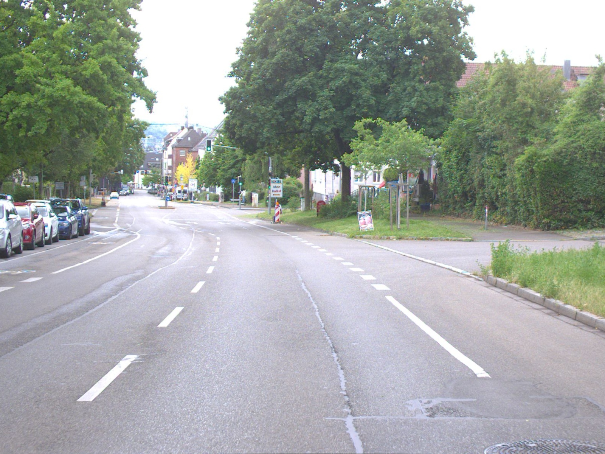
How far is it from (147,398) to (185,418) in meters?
1.01

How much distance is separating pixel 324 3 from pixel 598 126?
3043cm

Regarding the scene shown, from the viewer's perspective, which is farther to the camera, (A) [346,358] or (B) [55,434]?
(A) [346,358]

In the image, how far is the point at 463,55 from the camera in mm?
70315

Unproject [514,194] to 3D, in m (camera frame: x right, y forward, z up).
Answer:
(9.07, 55.38, 1.39)

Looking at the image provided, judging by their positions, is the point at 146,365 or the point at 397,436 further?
the point at 146,365

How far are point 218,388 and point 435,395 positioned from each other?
71.6 inches

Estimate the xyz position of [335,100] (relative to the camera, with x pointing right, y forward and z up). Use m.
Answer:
(1.75, 68.57, 6.67)

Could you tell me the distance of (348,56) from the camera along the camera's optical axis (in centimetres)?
7102

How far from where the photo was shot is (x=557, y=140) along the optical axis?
51.0 m

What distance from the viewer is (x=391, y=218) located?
5863 cm

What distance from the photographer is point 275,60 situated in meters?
71.6

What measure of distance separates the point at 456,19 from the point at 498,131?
17.2 m

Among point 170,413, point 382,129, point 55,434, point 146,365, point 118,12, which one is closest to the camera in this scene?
point 55,434

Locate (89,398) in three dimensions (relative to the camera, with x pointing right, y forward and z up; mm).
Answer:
(-1652, 10088, -1322)

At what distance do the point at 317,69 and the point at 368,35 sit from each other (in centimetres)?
397

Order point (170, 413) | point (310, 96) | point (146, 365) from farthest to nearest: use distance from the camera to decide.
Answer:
point (310, 96) > point (146, 365) > point (170, 413)

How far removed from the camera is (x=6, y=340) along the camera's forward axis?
1442 centimetres

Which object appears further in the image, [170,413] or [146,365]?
[146,365]

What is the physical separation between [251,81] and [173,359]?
2276 inches

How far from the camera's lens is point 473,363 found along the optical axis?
494 inches

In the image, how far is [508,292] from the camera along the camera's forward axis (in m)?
21.6

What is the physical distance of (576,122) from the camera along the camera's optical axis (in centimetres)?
4851
